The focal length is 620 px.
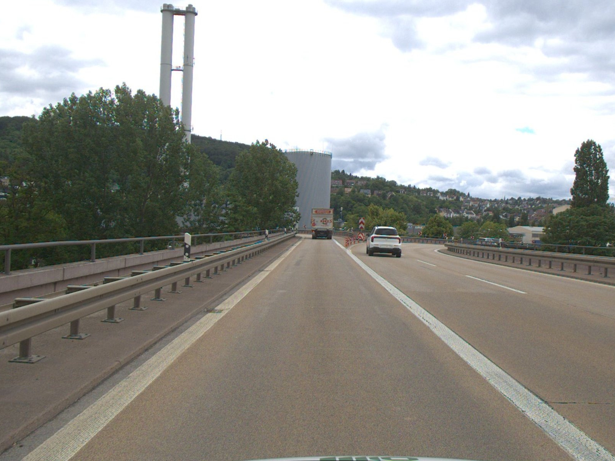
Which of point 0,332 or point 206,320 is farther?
point 206,320

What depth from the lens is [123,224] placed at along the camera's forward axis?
74.1 metres

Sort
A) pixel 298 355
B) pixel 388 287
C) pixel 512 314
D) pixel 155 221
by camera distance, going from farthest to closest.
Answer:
1. pixel 155 221
2. pixel 388 287
3. pixel 512 314
4. pixel 298 355

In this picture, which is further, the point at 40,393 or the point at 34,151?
the point at 34,151

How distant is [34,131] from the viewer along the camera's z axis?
75.5m

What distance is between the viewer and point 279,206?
79.5 m

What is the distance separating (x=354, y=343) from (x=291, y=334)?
1086 millimetres

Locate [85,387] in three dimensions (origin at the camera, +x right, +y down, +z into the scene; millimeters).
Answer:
(-2018, 1359, 5756)

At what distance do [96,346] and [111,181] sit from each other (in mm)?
73364

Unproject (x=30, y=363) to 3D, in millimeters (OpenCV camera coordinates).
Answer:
(-2759, 1271, 6340)

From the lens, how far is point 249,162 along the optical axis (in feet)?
258

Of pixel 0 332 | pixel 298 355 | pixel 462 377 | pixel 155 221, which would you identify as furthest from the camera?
pixel 155 221

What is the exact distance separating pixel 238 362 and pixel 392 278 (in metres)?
12.9

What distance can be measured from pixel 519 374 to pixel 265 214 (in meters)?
73.2

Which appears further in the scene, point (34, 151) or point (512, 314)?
point (34, 151)

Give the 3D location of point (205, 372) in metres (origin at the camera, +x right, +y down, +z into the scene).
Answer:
(-1.07, 1.43, 6.58)

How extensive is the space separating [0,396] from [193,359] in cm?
234

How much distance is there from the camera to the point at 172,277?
11.3 meters

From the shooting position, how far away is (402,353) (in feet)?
25.6

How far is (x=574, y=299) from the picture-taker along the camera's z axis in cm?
1421

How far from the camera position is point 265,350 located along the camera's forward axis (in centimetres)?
796

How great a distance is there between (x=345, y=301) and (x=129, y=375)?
24.3 feet

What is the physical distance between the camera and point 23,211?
79545mm
